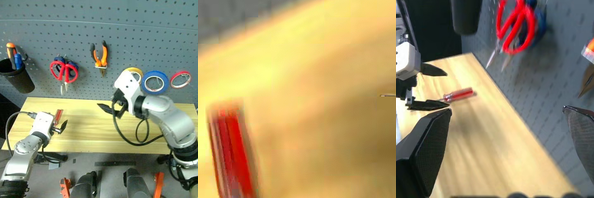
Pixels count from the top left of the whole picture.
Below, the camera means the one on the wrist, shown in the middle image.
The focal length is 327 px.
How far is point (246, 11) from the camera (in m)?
0.279
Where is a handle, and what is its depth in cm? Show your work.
Pixel: (234, 171)
Endpoints: (215, 175), (255, 169)
Apparent size = sqrt((255 - 215)**2 + (175 - 169)**2) = 40 px
Physical size ~ 2.6 cm
Distance from the camera = focal length * physical size / apparent size = 327 * 2.6 / 40 = 21.3 cm
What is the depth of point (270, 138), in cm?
22.4
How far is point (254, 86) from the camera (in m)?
0.253
